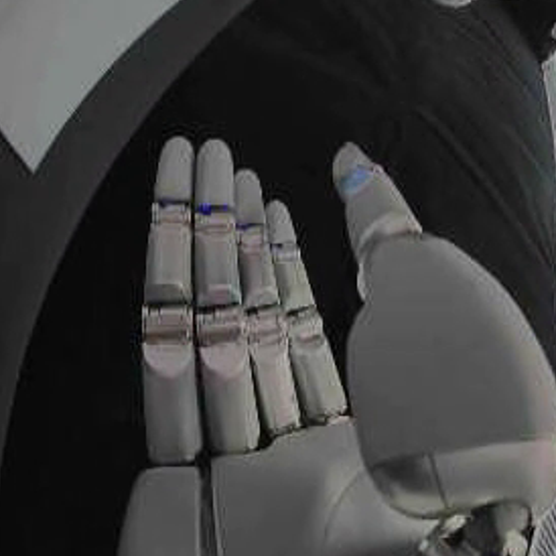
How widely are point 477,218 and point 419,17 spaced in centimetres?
84.5

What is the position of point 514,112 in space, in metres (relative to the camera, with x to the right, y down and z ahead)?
(1.297, -0.772, 1.031)

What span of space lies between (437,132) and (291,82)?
1.780ft

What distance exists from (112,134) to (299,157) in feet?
1.464

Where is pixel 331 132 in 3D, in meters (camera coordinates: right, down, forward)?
(0.132, -0.308, 0.672)

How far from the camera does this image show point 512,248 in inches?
31.44

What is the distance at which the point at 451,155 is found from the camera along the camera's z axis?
79.2 centimetres

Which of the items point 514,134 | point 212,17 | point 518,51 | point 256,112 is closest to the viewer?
point 212,17

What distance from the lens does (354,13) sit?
0.798 metres

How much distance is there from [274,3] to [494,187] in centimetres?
99.1

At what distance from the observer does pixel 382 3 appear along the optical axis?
867 millimetres

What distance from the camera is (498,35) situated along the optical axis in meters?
1.217

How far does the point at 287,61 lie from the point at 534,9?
2.980m

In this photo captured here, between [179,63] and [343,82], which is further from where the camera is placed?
[343,82]

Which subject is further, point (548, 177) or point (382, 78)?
point (548, 177)

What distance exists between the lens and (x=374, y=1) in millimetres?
852

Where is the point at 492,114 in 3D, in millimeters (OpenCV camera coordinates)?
(997, -647, 939)

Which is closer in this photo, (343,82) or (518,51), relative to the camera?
(343,82)

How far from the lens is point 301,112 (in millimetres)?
655

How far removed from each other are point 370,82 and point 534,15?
108.35 inches

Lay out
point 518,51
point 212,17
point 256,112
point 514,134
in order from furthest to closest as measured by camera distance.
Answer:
1. point 518,51
2. point 514,134
3. point 256,112
4. point 212,17

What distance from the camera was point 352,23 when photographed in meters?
0.782

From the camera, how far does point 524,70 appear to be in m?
1.258
